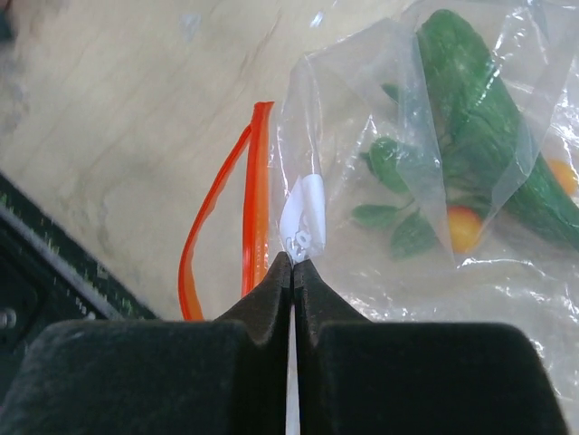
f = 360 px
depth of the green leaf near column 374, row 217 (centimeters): 21.1
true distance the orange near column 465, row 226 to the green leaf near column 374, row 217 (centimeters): 5.0
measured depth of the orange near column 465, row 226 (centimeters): 19.7
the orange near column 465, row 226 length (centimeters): 2.6
